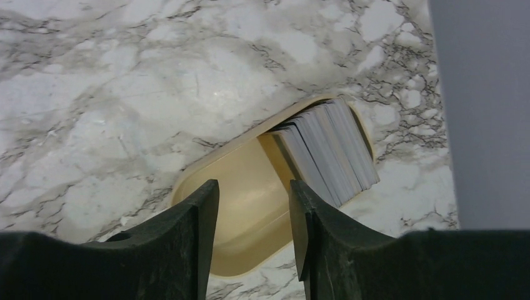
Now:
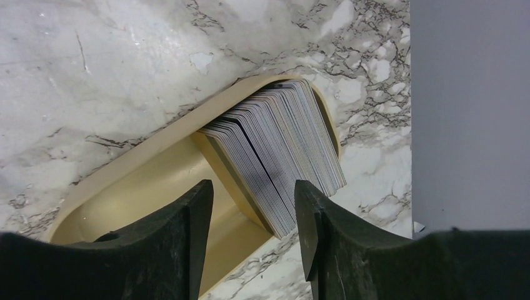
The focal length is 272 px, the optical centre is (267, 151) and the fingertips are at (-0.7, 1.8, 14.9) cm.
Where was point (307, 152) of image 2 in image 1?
[345, 151]
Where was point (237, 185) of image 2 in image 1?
[292, 175]
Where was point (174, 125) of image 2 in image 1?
[248, 132]
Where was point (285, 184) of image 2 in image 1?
[329, 173]
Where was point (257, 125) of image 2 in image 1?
[308, 126]
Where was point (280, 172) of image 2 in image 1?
[325, 164]
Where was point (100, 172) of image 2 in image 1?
[197, 163]
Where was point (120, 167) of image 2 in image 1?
[209, 160]
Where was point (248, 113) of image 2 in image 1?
[302, 118]
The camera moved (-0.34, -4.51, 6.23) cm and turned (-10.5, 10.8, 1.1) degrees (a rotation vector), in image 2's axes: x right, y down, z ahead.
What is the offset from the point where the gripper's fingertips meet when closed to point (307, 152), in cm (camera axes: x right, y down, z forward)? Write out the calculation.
In image 1: (345, 151)
Lens distortion: small
With the camera's turn undone = (345, 151) rotated by (10.5, -10.8, -1.1) degrees = (292, 100)
Shift in y = 100 - 152 = -52 px
Pixels from centre = 100 - 151 = -51 px
Depth = (focal length * move down - pixels from centre * move ahead) / shift = (272 * (-4.51) - (-51) * 6.23) / (-52) = (-1226.72 - (-317.73)) / (-52) = -908.99 / (-52) = 17.5 cm
Right of the camera = (x - centre x) * depth / focal length = (307 - 267) * 17.5 / 272 = 2.6 cm
Down from the camera = (y - centre y) * depth / focal length = (152 - 151) * 17.5 / 272 = 0.1 cm
From the fingertips = (right, down, depth) - fingertips = (2.6, 0.1, 17.5) - (-0.7, 1.8, 14.9) = (3.3, -1.7, 2.6) cm
Between the fingers? no
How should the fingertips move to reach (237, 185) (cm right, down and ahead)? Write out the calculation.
In image 1: (292, 175)
Lens distortion: small
With the camera's turn undone = (292, 175) rotated by (10.5, -10.8, -1.1) degrees = (240, 125)
Shift in y = 125 - 185 = -60 px
Pixels from centre = 125 - 151 = -26 px
Depth = (focal length * move down - pixels from centre * move ahead) / shift = (272 * (-4.51) - (-26) * 6.23) / (-60) = (-1226.72 - (-161.98)) / (-60) = -1064.74 / (-60) = 17.7 cm
Right of the camera = (x - centre x) * depth / focal length = (237 - 267) * 17.7 / 272 = -2.0 cm
Down from the camera = (y - centre y) * depth / focal length = (185 - 151) * 17.7 / 272 = 2.2 cm
From the fingertips = (right, down, depth) - fingertips = (-2.0, 2.2, 17.7) - (-0.7, 1.8, 14.9) = (-1.3, 0.4, 2.8) cm
Between the fingers? no
